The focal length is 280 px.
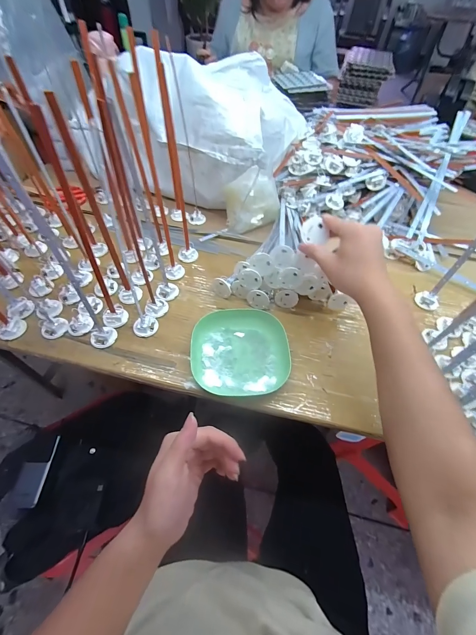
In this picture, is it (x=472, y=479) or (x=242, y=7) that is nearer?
(x=472, y=479)

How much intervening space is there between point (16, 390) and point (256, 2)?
1816 mm

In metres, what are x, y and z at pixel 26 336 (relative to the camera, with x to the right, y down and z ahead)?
(-0.336, 0.030, 0.445)

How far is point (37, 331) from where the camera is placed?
0.448 m

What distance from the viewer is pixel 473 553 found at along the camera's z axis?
21.8 cm

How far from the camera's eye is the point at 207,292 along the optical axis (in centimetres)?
51.7

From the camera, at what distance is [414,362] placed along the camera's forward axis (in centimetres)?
29.2

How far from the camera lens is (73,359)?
424mm

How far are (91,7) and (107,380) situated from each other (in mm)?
2067

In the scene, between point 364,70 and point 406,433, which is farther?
point 364,70

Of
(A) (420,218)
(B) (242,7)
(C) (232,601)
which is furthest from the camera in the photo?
(B) (242,7)

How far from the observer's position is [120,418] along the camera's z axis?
68.2 centimetres

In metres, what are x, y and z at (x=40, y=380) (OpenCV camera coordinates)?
(-0.809, 0.258, 1.146)

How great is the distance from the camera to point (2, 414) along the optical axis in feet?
3.748

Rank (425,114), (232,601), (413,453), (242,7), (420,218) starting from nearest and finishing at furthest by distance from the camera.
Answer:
(413,453), (232,601), (420,218), (425,114), (242,7)

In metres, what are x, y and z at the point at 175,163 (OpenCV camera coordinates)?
(-0.105, -0.261, 0.473)

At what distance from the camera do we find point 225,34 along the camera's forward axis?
47.33 inches

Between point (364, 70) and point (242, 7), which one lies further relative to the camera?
point (242, 7)

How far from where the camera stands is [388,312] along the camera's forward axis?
1.034 ft

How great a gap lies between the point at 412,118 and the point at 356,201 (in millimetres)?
374

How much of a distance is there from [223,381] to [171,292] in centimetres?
19.0

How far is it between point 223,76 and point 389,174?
0.445 metres

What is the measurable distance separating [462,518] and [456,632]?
0.243 ft
